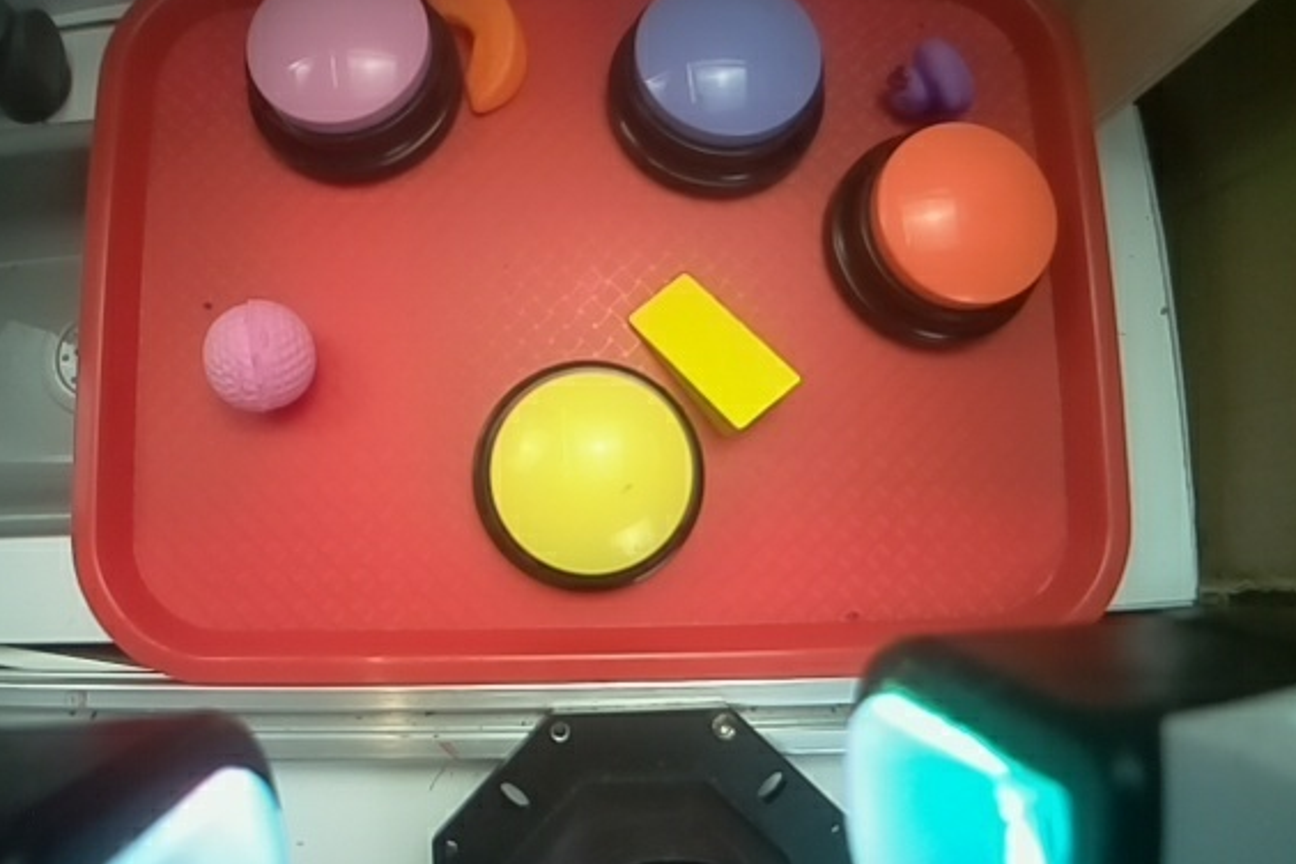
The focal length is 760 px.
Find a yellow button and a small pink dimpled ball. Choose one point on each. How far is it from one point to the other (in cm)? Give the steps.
Yellow button: pixel (591, 474), depth: about 28.1 cm
Small pink dimpled ball: pixel (258, 355), depth: about 28.6 cm
Offset in the image plane: about 13.5 cm
Depth offset = 28.6 - 28.1 = 0.5 cm
Total distance = sqrt(offset in the image plane^2 + depth offset^2) = sqrt(13.5^2 + 0.5^2) = 13.5 cm
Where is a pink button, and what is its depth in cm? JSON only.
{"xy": [343, 56], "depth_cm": 28.9}
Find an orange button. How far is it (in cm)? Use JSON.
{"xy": [952, 226], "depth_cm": 29.0}
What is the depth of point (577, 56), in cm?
32.6
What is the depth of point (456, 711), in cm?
30.6
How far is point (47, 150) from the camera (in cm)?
33.0
